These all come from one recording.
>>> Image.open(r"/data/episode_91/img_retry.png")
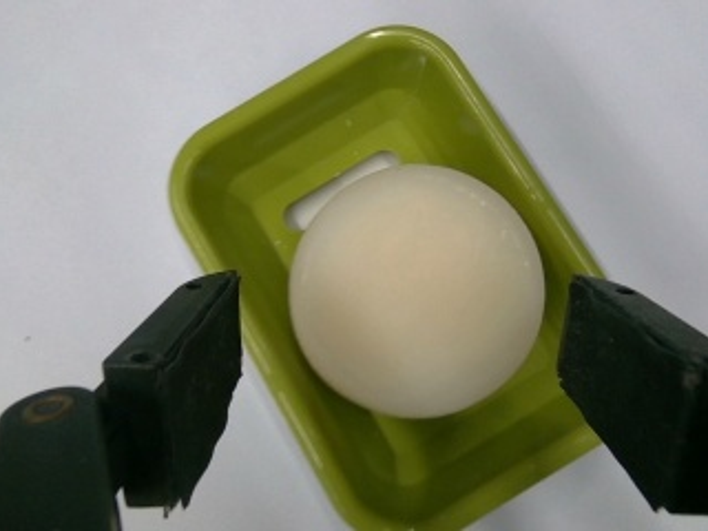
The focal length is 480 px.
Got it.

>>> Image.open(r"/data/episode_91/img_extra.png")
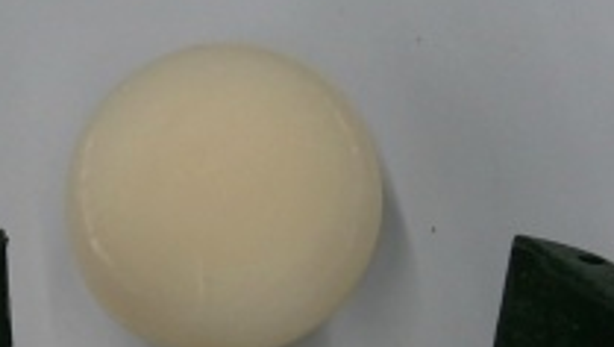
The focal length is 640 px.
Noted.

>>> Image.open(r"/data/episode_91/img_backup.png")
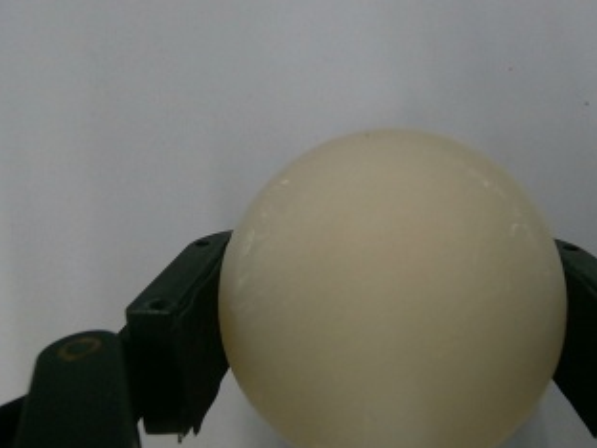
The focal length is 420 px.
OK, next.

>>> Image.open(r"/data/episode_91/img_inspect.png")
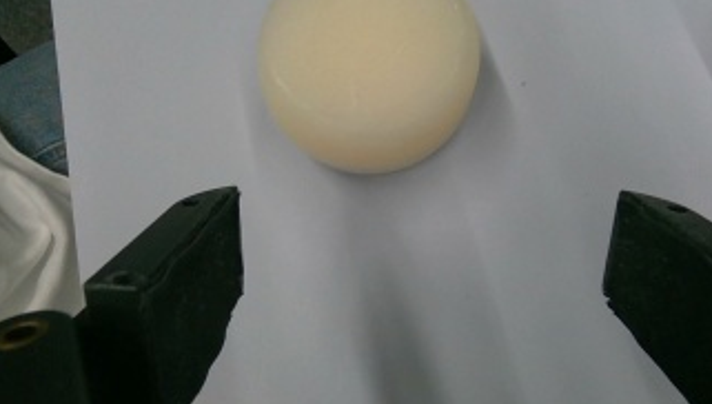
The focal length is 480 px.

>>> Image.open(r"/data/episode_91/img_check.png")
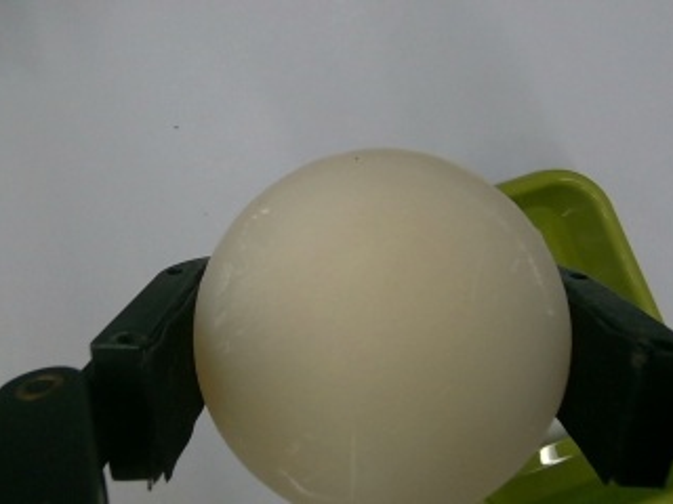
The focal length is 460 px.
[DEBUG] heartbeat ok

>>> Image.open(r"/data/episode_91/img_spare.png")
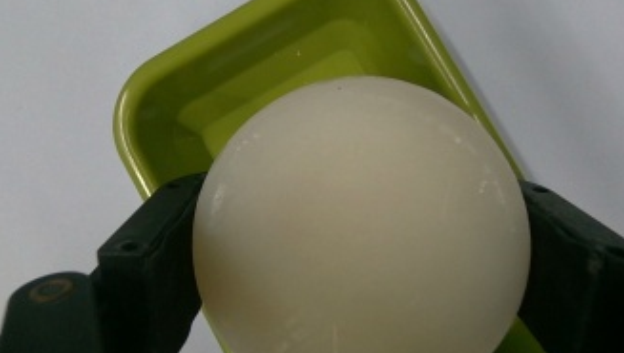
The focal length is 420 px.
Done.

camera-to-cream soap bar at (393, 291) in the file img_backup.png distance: 6.5 cm.
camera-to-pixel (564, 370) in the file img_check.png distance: 7.6 cm.
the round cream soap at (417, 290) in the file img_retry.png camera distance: 11.7 cm.
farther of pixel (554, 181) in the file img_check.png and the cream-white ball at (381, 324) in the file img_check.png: Pixel (554, 181) in the file img_check.png.
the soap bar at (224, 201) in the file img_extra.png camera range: 12.0 cm.
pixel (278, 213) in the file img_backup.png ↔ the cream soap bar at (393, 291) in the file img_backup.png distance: 2.4 cm.
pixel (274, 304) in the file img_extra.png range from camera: 11.6 cm.
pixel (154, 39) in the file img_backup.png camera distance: 12.2 cm.
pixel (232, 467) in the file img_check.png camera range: 18.9 cm.
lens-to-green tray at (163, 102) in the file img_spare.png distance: 11.9 cm.
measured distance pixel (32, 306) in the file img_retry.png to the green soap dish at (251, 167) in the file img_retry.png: 9.5 cm.
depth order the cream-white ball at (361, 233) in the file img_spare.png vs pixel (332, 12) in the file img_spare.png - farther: Pixel (332, 12) in the file img_spare.png.
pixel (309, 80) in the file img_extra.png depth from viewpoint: 13.4 cm.
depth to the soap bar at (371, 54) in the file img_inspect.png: 12.7 cm.
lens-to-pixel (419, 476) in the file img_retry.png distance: 13.7 cm.
